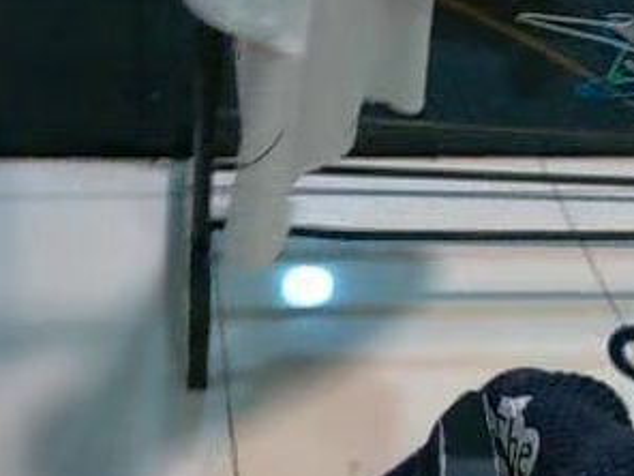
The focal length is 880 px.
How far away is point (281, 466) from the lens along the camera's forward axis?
98.9 centimetres

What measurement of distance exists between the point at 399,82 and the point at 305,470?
1.496 ft

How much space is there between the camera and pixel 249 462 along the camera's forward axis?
0.99 metres

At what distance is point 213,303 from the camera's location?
1.16 meters

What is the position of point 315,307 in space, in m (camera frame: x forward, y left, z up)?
(1.168, 0.000, -0.095)

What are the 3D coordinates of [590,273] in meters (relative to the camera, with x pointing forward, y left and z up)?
(1.268, -0.413, -0.053)

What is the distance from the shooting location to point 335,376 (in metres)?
1.09

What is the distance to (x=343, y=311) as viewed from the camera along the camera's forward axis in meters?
1.17

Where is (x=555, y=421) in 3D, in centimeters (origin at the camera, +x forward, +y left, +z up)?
(8.1, -2.3, -1.8)

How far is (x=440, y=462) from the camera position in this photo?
0.08 meters

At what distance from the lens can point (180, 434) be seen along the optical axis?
1010mm

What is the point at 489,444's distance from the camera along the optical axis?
0.09 metres

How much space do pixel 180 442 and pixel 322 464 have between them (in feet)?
0.53

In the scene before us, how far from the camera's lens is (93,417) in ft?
3.34
